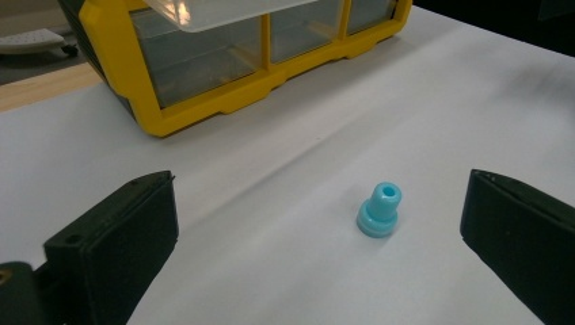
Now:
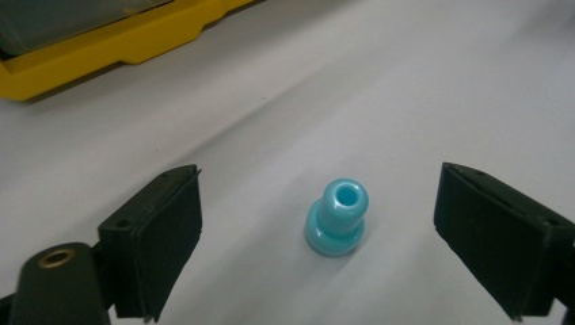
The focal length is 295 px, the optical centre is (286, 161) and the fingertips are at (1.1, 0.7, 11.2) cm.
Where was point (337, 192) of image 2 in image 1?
[382, 189]
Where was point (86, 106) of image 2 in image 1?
[198, 141]
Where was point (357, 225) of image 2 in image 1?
[394, 214]
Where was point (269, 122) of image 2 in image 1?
[324, 154]
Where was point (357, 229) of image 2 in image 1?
[393, 218]
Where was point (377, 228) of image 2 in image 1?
[406, 221]
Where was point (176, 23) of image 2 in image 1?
[256, 87]
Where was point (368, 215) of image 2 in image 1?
[399, 211]
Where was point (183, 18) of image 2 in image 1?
[261, 84]
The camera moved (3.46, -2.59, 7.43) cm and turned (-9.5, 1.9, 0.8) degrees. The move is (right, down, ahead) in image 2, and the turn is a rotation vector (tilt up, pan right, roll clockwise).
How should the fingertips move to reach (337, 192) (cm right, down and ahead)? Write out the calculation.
In image 1: (382, 189)
Lens distortion: small
With the camera's turn undone = (382, 189) rotated by (9.5, -1.9, -0.8) degrees = (371, 139)
Shift in y = 139 - 192 = -53 px
Pixels from centre = 139 - 161 = -22 px
Depth = (focal length × move down - pixels from centre × move ahead) / shift = (295 × (-2.59) - (-22) × 7.43) / (-53) = (-764.05 - (-163.46)) / (-53) = -600.59 / (-53) = 11.3 cm
Right of the camera = (x - centre x) × depth / focal length = (337 - 286) × 11.3 / 295 = 2.0 cm
Down from the camera = (y - centre y) × depth / focal length = (192 - 161) × 11.3 / 295 = 1.2 cm
Offset = (right, down, depth) - fingertips = (2.0, 1.2, 11.3) - (1.1, 0.7, 11.2) = (0.9, 0.5, 0.1) cm
If I closed now, would that point be between the fingertips? yes
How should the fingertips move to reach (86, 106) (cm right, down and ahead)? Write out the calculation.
In image 1: (198, 141)
Lens distortion: small
With the camera's turn undone = (198, 141) rotated by (9.5, -1.9, -0.8) degrees = (184, 92)
Shift in x = 184 - 86 = 98 px
Pixels from centre = 184 - 286 = -102 px
Depth = (focal length × move right - pixels from centre × move ahead) / shift = (295 × 3.46 - (-102) × 7.43) / 98 = (1020.7 - (-757.86)) / 98 = 1778.56 / 98 = 18.1 cm
Right of the camera ≈ -12.4 cm
Down from the camera ≈ -3.5 cm
Offset = (right, down, depth) - fingertips = (-12.4, -3.5, 18.1) - (1.1, 0.7, 11.2) = (-13.5, -4.2, 6.9) cm
If I closed now, would that point be between the fingertips? no
